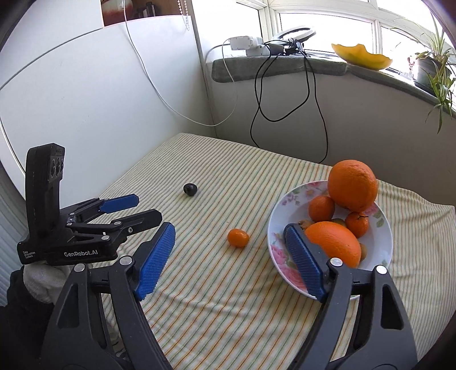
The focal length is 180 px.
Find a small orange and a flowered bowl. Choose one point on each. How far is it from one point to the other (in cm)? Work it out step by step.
Small orange: pixel (238, 238), depth ≈ 21.6 cm
Flowered bowl: pixel (292, 208), depth ≈ 23.0 cm
Offset across the image ≈ 8.3 cm
Depth offset = 23.0 − 21.6 = 1.4 cm
Total distance = √(offset across the image² + depth offset²) = √(8.3² + 1.4²) = 8.4 cm
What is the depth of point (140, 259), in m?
0.07
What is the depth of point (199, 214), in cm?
27.8
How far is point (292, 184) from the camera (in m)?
0.29
